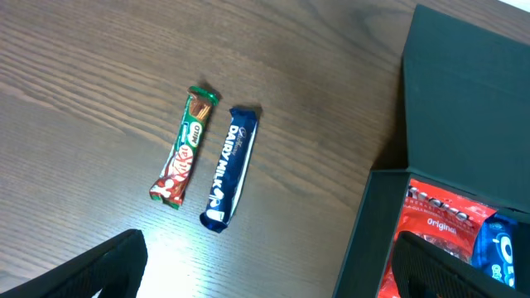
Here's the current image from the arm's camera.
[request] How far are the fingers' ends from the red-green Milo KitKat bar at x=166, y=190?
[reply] About 0.232 m.
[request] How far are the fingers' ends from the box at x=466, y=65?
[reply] About 0.410 m.
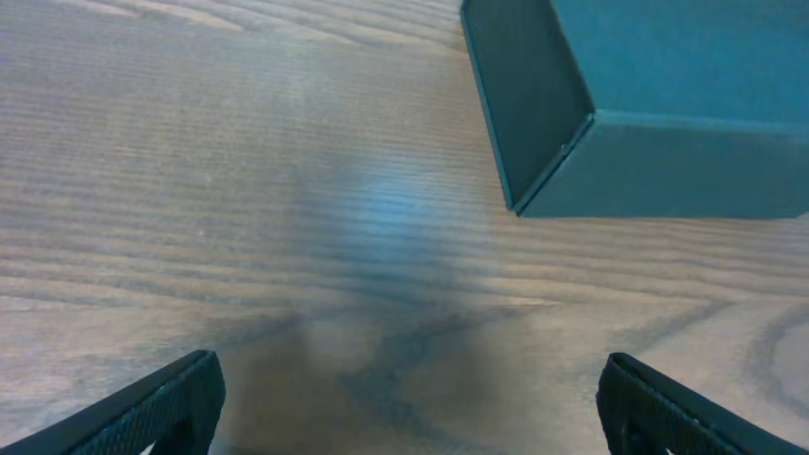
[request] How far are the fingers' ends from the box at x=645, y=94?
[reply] About 0.157 m.
